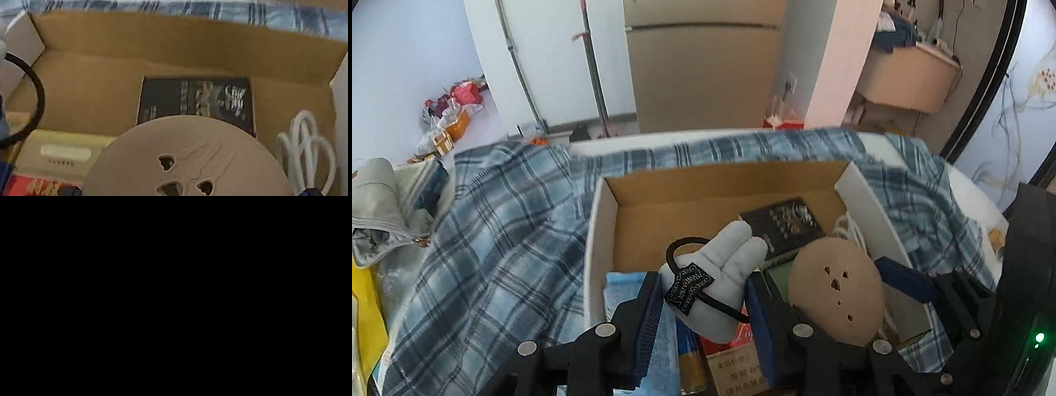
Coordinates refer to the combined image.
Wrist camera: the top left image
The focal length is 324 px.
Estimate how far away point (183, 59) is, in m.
0.221
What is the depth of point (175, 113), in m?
0.172
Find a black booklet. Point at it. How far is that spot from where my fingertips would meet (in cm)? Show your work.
Where the fingertips would meet: at (190, 194), depth ≈ 12.9 cm
Black booklet: at (198, 95), depth ≈ 18.0 cm
Ahead = object depth - fingertip depth = 18.0 - 12.9 = 5.1 cm
Right of the fingertips ≈ 0.5 cm
Down from the fingertips ≈ -4.2 cm
Total distance = √(ahead² + right² + down²) = √(5.1² + 0.5² + (-4.2)²) = 6.6 cm
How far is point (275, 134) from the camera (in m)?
0.186
